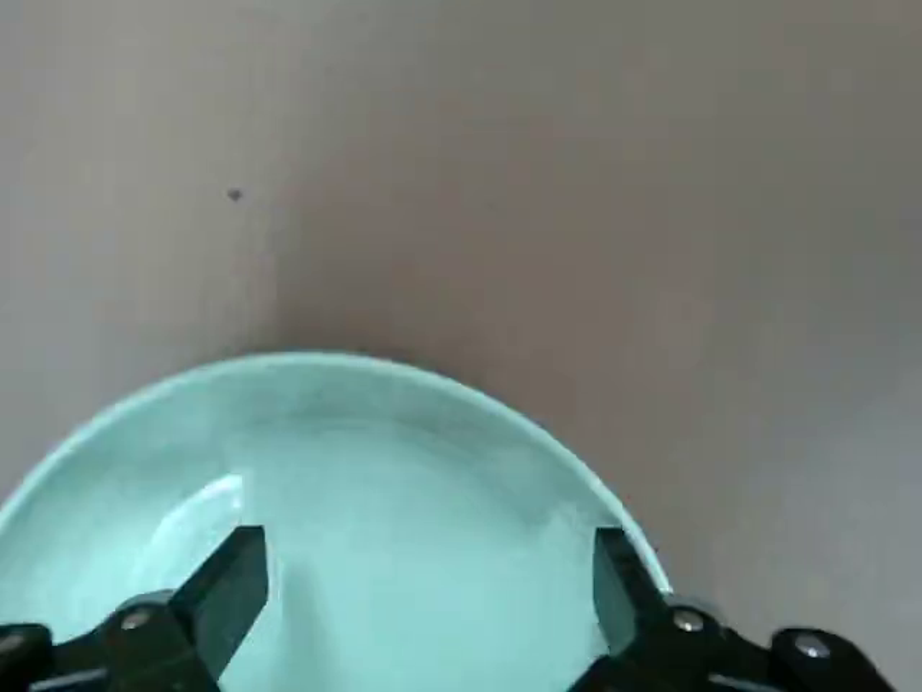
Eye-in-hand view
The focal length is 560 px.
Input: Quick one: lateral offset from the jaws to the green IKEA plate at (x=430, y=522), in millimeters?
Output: 2 mm to the left
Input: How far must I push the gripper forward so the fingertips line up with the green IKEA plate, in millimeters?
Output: 11 mm
